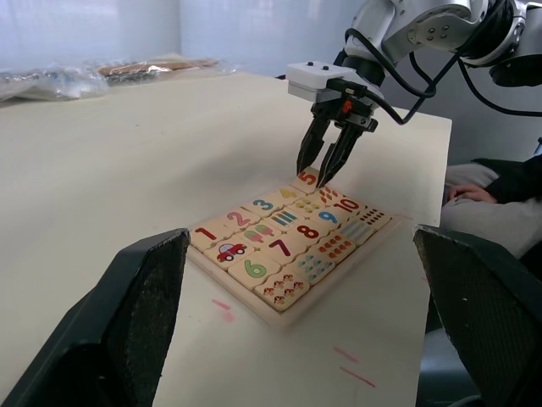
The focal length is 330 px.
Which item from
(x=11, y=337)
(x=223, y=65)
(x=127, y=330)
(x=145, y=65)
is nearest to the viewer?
(x=127, y=330)

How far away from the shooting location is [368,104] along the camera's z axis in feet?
1.058

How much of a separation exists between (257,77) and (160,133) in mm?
485

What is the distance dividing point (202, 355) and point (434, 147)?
525 millimetres

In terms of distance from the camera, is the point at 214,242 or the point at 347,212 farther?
the point at 347,212

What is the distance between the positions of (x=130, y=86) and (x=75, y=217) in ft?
1.582

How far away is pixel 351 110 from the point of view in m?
0.330

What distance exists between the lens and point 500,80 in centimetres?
36.2

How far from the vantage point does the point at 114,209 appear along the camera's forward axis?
1.004 feet

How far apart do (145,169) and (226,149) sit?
11.7 centimetres

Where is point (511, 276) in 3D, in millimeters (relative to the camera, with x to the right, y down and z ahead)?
(49, 16, 68)

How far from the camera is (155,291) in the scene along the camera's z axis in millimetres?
74

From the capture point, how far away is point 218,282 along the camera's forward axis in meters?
0.245

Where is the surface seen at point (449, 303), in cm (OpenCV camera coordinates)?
(4.5, 2.6, 8.5)

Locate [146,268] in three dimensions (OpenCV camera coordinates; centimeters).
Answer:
(-2.7, 1.4, 7.0)

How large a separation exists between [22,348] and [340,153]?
30.9 centimetres

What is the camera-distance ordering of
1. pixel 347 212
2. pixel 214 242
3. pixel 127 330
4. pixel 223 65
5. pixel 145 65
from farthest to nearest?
pixel 223 65
pixel 145 65
pixel 347 212
pixel 214 242
pixel 127 330

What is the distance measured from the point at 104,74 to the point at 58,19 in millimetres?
346

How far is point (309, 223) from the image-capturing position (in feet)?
1.051

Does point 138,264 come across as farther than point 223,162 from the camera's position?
No

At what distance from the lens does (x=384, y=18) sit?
12.68 inches

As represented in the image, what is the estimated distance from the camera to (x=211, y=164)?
0.412 metres
